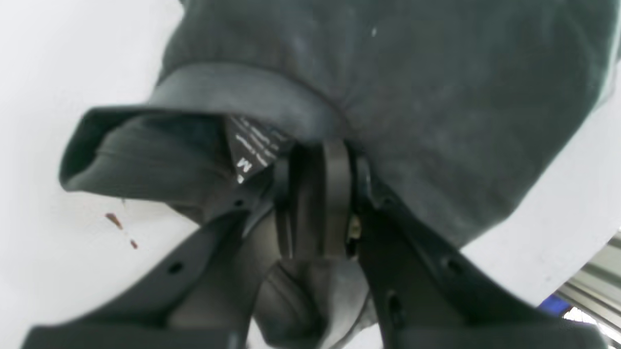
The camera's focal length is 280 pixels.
(1) Of point [607, 232] and point [174, 23], which sits deeper in the scene?
Solution: Point [607, 232].
(2) Estimate, in the real 3D scene, the distance from point [607, 232] to point [100, 263].
Solution: 0.298m.
(3) How far does the camera sit from point [61, 148]?
Solution: 0.147m.
(4) what depth is point [4, 218] at
Solution: 0.151m.
